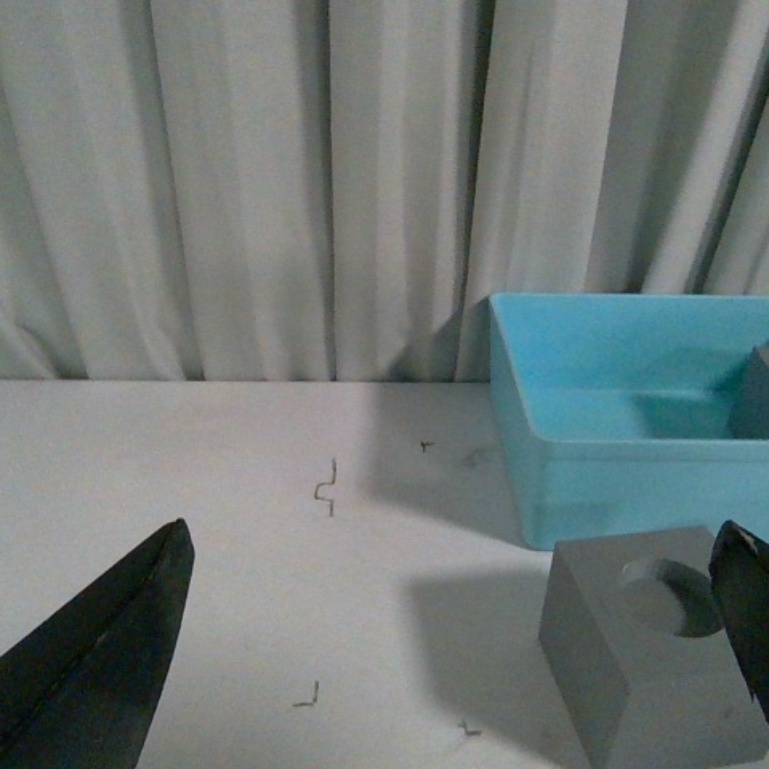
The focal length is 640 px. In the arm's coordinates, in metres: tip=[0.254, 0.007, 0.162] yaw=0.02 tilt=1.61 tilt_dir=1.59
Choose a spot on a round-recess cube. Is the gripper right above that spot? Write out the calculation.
Round-recess cube: pixel (654, 657)
Going straight down, the gripper lands: below the picture
Offset right in the picture ≈ 0.119 m
Offset up in the picture ≈ 0.120 m
Picture right, in the arm's axes = (cos(yaw), sin(yaw)) = (cos(0.02), sin(0.02)) = (1.000, 0.020)
Picture up, in the arm's axes = (-sin(yaw), cos(yaw)) = (-0.020, 1.000)
Move = offset right · picture right + offset up · picture up = 0.119 · (1.000, 0.020) + 0.120 · (-0.020, 1.000) = (0.117, 0.122) m
New position = tip + move = (0.254, 0.007) + (0.117, 0.122) = (0.371, 0.129) m
Distance to move = √(0.117² + 0.122²) = 0.169 m
Lined up (within 0.02 m)? 0.169 ≥ 0.02, so no
